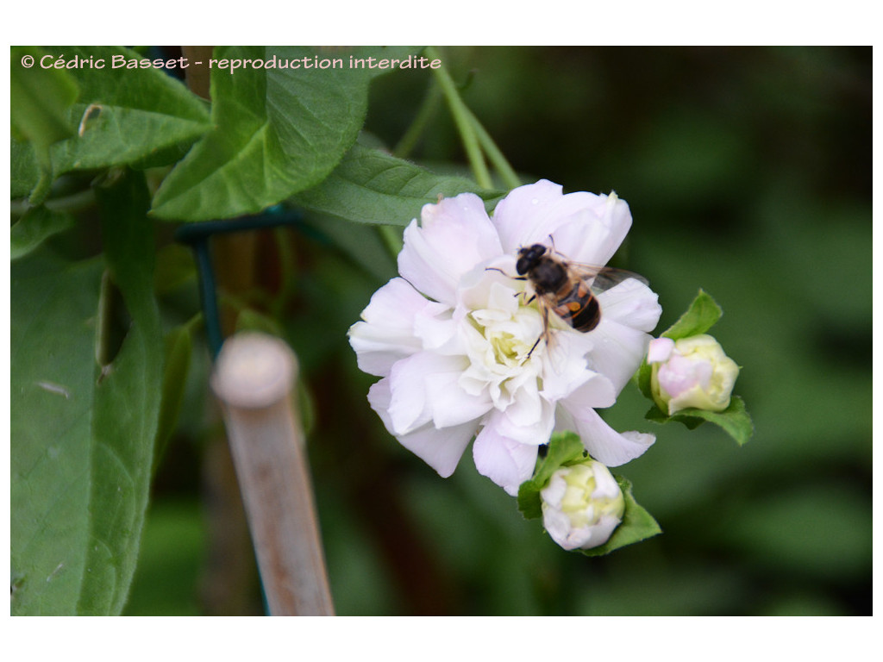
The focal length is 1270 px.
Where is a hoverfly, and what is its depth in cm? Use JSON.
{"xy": [566, 287], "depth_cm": 17.2}
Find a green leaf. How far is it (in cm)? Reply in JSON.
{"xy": [81, 420], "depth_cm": 18.8}
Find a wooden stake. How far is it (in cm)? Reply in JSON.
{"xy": [272, 471], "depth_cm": 18.7}
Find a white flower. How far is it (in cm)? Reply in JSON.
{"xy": [494, 336], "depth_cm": 17.7}
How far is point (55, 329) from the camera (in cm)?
19.5
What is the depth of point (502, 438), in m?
0.170
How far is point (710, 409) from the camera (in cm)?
17.2
